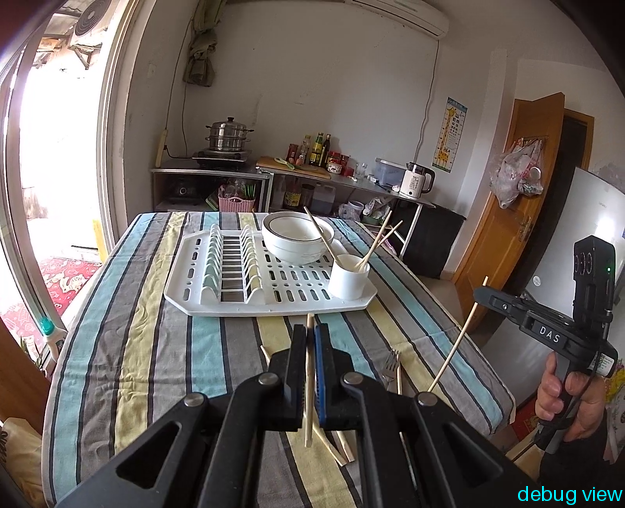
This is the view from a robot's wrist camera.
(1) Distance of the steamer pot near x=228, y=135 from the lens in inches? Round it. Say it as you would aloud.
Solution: forty-nine inches
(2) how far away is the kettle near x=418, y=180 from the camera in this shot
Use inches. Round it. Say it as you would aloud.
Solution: fifty-four inches
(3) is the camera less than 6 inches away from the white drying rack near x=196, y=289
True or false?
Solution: false
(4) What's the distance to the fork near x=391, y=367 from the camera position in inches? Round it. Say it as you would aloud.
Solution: thirteen inches
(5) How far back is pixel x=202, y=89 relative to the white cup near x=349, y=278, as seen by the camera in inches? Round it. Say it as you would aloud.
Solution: thirty-three inches
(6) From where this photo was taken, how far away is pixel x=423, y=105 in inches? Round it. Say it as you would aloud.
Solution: fifty-eight inches
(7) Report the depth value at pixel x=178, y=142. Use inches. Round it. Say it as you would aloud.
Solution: fifty-three inches
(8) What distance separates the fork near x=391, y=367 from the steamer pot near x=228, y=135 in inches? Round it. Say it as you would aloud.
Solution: fifty-seven inches
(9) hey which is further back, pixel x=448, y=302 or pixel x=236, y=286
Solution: pixel x=448, y=302
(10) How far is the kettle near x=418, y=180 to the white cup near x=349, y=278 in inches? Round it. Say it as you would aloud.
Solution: fifty-one inches
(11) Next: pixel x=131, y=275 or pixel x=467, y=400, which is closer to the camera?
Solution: pixel x=467, y=400
